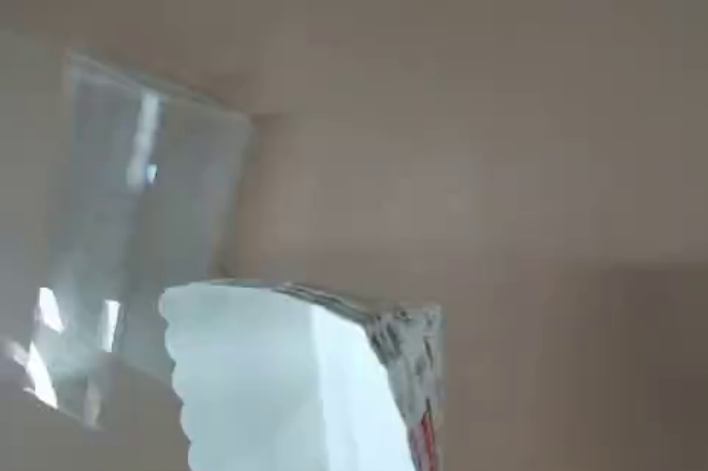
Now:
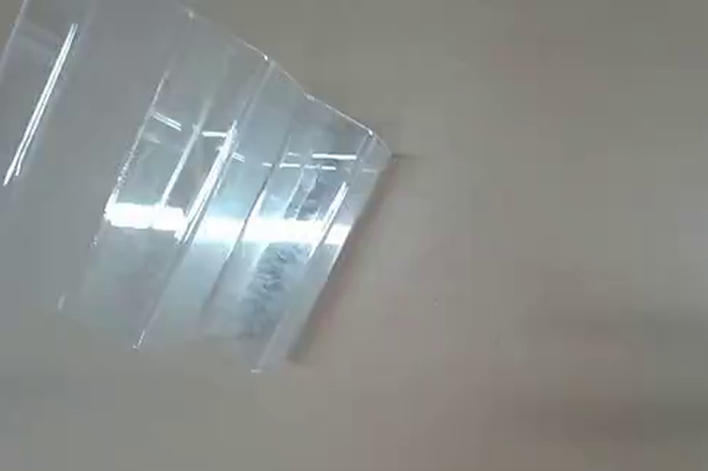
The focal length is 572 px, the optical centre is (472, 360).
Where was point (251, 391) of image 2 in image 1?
[151, 430]
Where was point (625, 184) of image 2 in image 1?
[577, 101]
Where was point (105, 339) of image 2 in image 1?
[12, 375]
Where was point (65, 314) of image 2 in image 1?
out of view
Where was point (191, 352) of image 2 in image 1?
[88, 387]
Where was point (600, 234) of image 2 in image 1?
[545, 188]
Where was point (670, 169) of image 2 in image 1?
[653, 62]
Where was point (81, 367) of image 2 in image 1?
out of view
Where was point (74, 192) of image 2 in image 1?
out of view
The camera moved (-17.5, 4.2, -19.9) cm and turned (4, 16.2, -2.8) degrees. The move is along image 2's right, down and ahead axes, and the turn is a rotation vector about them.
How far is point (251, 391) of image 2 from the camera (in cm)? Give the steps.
Match in image 1: (151, 430)
Lens distortion: small
With the camera's turn undone = (151, 430) rotated by (-4, -16.2, 2.8) degrees = (-122, 469)
Parallax in x = -122 - 251 = -373 px
Pixels from centre = -122 - 472 = -594 px
Depth = (focal length * move right - pixels from centre * move ahead) / parallax = (572 * (-17.5) - (-594) * (-19.9)) / (-373) = (-10010 - 11820.6) / (-373) = -21830.6 / (-373) = 58.5 cm
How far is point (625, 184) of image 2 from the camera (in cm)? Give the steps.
Match in image 1: (577, 101)
Lens distortion: small
With the camera's turn undone = (577, 101) rotated by (-4, -16.2, 2.8) degrees = (424, 152)
Parallax in x = 424 - 625 = -201 px
Pixels from centre = 424 - 472 = -48 px
Depth = (focal length * move right - pixels from centre * move ahead) / parallax = (572 * (-17.5) - (-48) * (-19.9)) / (-201) = (-10010 - 955.2) / (-201) = -10965.2 / (-201) = 54.6 cm
